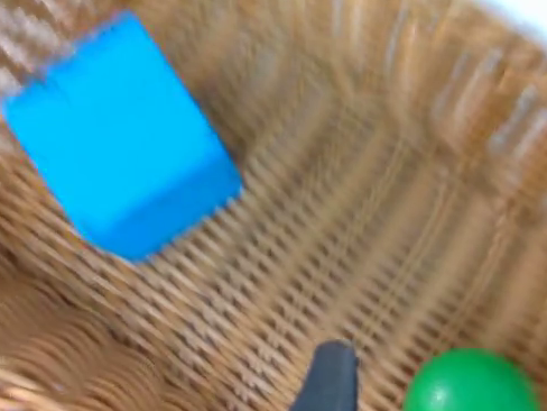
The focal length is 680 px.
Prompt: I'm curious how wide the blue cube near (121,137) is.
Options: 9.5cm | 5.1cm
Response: 5.1cm

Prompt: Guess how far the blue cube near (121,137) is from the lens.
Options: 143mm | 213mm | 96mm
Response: 213mm

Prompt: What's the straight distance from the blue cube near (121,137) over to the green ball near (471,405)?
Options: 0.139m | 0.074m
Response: 0.139m

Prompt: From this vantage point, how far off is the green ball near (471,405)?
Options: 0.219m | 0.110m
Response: 0.219m

